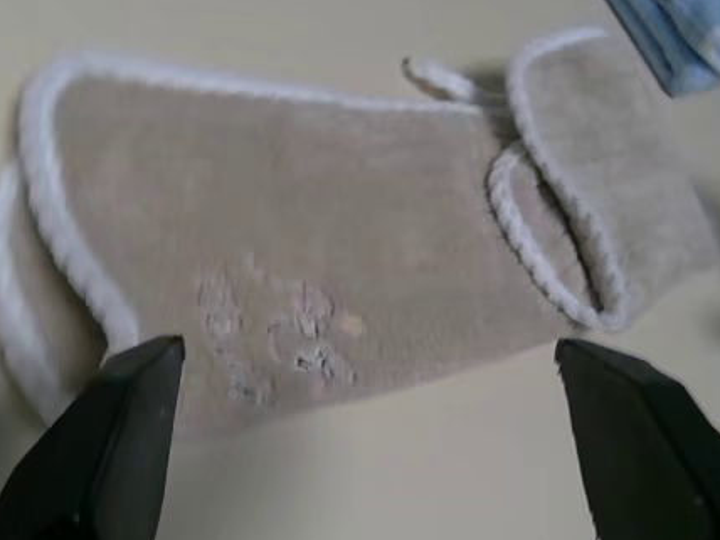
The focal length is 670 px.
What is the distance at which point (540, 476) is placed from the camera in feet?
0.870

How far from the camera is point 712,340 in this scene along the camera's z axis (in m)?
0.389

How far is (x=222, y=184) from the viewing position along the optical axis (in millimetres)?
234

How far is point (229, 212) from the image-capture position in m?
0.230

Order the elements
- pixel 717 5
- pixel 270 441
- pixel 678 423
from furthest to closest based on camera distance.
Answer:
1. pixel 717 5
2. pixel 270 441
3. pixel 678 423

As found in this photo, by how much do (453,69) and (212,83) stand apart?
15.2 cm

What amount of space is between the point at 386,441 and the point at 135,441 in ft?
0.492

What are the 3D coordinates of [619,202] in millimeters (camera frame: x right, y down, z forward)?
(126, -32, 333)

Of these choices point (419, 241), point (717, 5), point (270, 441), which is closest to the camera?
point (270, 441)

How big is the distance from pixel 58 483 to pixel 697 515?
2.96 inches

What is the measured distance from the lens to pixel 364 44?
321 mm

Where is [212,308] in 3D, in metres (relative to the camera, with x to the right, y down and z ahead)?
(-0.048, 0.013, 0.211)

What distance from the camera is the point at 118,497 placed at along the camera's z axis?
3.19 inches

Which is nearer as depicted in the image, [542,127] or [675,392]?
[675,392]

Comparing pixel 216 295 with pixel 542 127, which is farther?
pixel 542 127

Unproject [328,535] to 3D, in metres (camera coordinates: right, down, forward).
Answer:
(-0.010, 0.082, 0.202)

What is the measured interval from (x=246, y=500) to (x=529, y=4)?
37.9cm

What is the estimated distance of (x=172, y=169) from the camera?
0.225 meters

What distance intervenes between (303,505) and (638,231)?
0.221 meters

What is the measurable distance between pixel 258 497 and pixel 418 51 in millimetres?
242

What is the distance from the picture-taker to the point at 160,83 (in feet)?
0.786

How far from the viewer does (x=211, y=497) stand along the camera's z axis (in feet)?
0.611

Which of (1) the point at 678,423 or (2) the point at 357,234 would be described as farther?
(2) the point at 357,234
